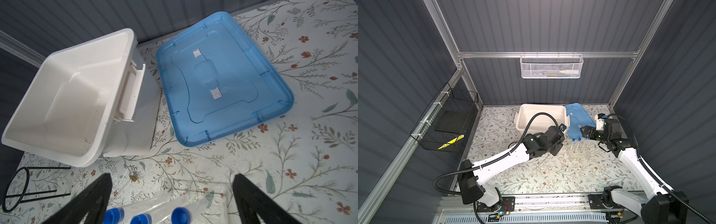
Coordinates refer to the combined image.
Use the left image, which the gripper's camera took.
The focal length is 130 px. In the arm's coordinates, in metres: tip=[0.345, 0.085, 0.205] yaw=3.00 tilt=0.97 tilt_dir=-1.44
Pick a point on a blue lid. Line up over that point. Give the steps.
Blue lid: at (222, 77)
Where the gripper would land: (205, 176)
Offset right in the image ≈ 0.070 m
Offset up in the image ≈ 0.205 m
Image right, in the arm's axes = (cos(yaw), sin(yaw)) = (cos(3.00), sin(3.00)) = (-0.990, 0.141)
Image up, in the arm's axes = (-sin(yaw), cos(yaw)) = (-0.141, -0.990)
Move = offset right * image right + offset up * image up = 0.070 * (-0.990, 0.141) + 0.205 * (-0.141, -0.990) = (-0.098, -0.193) m
New position = tip + move = (0.345, 0.085) + (-0.098, -0.193) = (0.247, -0.108) m
Length of the move = sqrt((-0.098)^2 + (-0.193)^2) = 0.216 m
Lined up to begin with (within 0.02 m)? 0.216 >= 0.02, so no
